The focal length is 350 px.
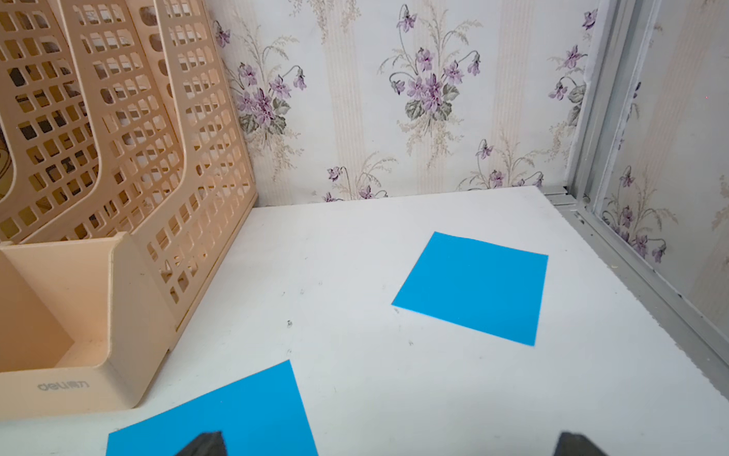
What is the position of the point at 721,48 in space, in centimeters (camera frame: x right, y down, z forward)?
(32.5, -15.2, 30.9)

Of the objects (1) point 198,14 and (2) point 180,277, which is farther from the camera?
(1) point 198,14

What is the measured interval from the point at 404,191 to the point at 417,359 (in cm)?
31.8

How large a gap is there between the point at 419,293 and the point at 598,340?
143 millimetres

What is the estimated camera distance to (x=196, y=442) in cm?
9.0

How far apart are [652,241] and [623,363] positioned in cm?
23.4

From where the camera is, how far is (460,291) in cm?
30.8

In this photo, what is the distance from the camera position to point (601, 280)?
30.2 cm

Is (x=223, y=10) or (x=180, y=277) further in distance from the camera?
(x=223, y=10)

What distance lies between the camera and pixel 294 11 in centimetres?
44.2

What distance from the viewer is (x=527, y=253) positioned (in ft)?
1.132

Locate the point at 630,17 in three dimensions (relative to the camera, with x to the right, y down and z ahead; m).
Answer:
(0.309, -0.226, 0.403)

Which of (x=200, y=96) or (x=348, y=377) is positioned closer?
(x=348, y=377)

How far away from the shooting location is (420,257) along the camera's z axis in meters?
0.357

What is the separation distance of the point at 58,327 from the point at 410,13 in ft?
1.507

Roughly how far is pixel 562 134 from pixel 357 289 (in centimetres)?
38.1

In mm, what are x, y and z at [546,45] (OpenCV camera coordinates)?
(234, -215, 446)

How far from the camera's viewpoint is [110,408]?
0.239m

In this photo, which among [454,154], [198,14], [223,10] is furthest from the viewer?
[454,154]

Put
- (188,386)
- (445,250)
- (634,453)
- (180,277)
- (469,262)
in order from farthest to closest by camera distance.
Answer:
(445,250) > (469,262) > (180,277) > (188,386) > (634,453)

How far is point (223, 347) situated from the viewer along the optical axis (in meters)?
0.279

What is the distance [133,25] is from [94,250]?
28.0 cm

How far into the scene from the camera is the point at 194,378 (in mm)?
257
